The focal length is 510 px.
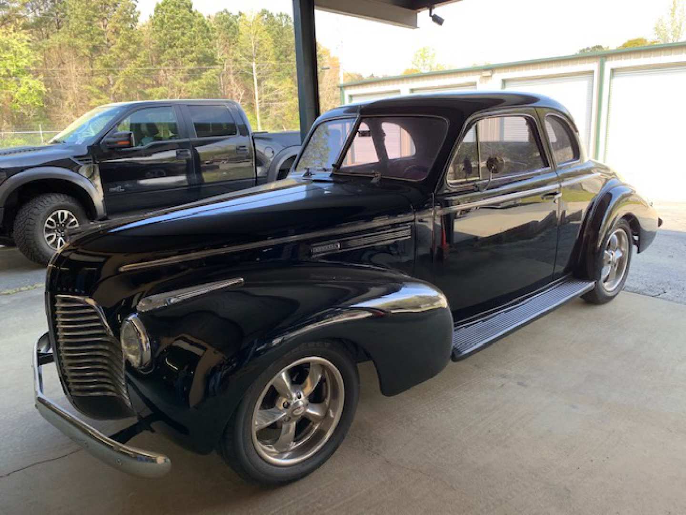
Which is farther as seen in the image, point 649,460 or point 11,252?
point 11,252

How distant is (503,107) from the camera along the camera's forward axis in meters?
3.59

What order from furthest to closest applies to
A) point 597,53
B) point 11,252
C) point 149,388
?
point 597,53, point 11,252, point 149,388

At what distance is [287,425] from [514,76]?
16.6 m

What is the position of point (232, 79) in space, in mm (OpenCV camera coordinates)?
(-8199, -13171, 38000)

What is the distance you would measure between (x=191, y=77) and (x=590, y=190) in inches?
1457

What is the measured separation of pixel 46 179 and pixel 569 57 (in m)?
14.7

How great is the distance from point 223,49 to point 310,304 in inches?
1613

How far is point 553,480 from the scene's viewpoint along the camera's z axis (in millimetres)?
2402

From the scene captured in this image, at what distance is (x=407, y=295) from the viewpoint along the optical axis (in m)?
2.62

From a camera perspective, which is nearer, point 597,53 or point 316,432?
point 316,432

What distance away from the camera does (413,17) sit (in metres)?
8.66

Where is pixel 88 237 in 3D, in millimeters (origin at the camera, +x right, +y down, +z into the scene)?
(-1249, -100, 2523)

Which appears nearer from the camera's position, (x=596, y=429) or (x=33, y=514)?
(x=33, y=514)

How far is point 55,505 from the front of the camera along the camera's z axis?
7.65 ft

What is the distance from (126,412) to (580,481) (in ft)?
6.95

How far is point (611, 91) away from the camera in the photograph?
48.9 ft

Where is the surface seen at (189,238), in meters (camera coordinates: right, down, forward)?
(-0.74, -0.09, 2.46)

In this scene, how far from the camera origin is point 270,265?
2471 mm

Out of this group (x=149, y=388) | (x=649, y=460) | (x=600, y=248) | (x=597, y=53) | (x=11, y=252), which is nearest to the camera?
(x=149, y=388)

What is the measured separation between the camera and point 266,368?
212 centimetres

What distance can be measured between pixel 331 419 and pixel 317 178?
1769 mm

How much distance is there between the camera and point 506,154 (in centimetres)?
370
